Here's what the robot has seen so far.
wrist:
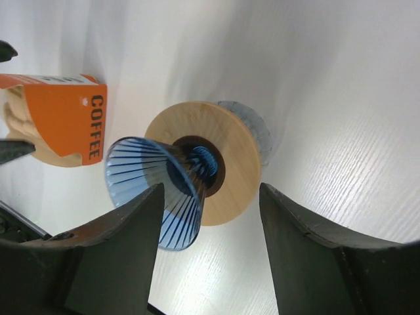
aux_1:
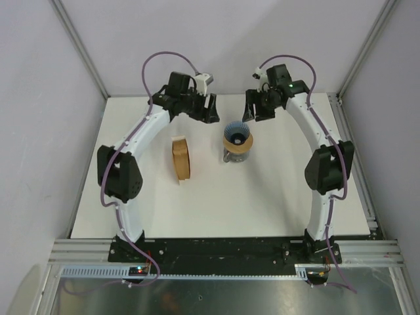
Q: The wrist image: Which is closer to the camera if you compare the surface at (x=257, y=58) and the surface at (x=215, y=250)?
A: surface at (x=257, y=58)
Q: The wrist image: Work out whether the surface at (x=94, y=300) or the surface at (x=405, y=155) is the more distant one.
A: surface at (x=405, y=155)
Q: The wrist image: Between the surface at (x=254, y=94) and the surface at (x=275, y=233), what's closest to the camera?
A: surface at (x=275, y=233)
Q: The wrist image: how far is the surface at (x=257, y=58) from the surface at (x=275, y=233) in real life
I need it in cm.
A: 24.1
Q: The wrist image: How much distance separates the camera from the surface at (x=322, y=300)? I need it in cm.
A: 6.8
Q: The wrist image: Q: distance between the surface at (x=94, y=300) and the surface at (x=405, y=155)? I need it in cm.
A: 30.9
